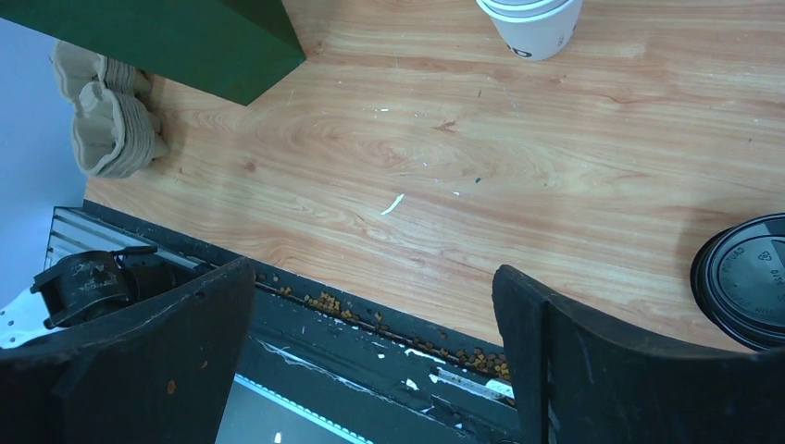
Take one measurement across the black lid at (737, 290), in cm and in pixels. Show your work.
Real span ~ 8.5 cm
Edges: (737, 227), (737, 340)
Apparent span = 340 - 227 = 113 px
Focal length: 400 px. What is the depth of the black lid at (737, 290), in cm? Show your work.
Depth = focal length * real span / apparent span = 400 * 8.5 / 113 = 30.1 cm
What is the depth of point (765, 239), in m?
0.27
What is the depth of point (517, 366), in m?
0.12
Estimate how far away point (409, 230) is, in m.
0.43
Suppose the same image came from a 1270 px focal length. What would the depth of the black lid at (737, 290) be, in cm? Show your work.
Depth = focal length * real span / apparent span = 1270 * 8.5 / 113 = 95.5 cm
